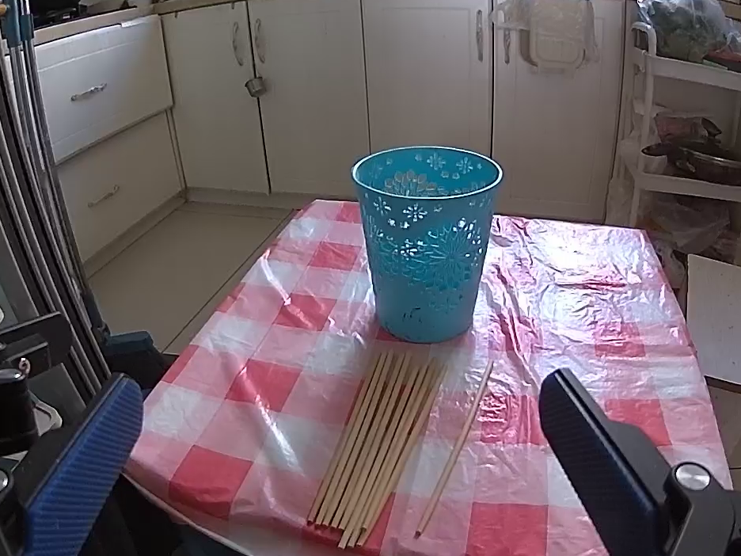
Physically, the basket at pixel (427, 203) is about 19.0 cm in length.
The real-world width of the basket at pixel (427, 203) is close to 10.9 cm.
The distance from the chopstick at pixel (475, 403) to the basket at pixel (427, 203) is 17.1 cm.
